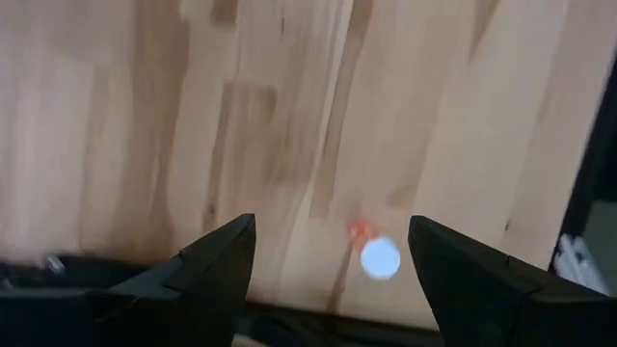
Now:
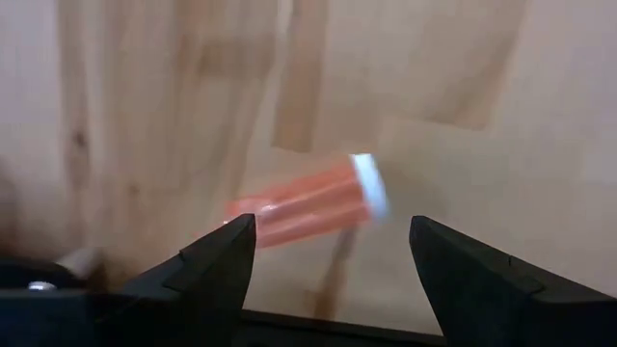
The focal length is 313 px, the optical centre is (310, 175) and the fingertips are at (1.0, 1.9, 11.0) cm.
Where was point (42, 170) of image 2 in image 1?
[191, 224]
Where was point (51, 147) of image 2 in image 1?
[197, 214]
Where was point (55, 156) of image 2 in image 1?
[198, 218]
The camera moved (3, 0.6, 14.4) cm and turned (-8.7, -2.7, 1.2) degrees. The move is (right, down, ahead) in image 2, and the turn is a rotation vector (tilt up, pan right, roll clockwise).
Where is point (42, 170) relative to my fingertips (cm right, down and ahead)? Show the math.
In image 1: (191, 224)
Lens distortion: small
Without the rotation = (191, 224) rotated by (8.7, 2.7, -1.2) degrees = (210, 178)
Shift in x = 210 - 42 = 168 px
Pixels from centre = 210 - 310 = -100 px
Depth = (focal length · move right - pixels from centre · move ahead) / shift = (313 · 3 - (-100) · 14.4) / 168 = (939 - (-1440)) / 168 = 2379 / 168 = 14.2 cm
Right of the camera ≈ -12.3 cm
Down from the camera ≈ -0.3 cm
Offset = (right, down, depth) - fingertips = (-12.3, -0.3, 14.2) - (1.0, 1.9, 11.0) = (-13.3, -2.2, 3.2) cm
Between the fingers? no
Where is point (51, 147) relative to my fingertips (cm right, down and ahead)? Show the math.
In image 1: (197, 214)
Lens distortion: small
Without the rotation = (197, 214) rotated by (8.7, 2.7, -1.2) degrees = (215, 168)
Shift in x = 215 - 51 = 164 px
Pixels from centre = 215 - 310 = -95 px
Depth = (focal length · move right - pixels from centre · move ahead) / shift = (313 · 3 - (-95) · 14.4) / 164 = (939 - (-1368)) / 164 = 2307 / 164 = 14.1 cm
Right of the camera = (x - centre x) · depth / focal length = (51 - 310) · 14.1 / 313 = -11.7 cm
Down from the camera = (y - centre y) · depth / focal length = (147 - 175) · 14.1 / 313 = -1.3 cm
Offset = (right, down, depth) - fingertips = (-11.7, -1.3, 14.1) - (1.0, 1.9, 11.0) = (-12.7, -3.2, 3.1) cm
Between the fingers? no
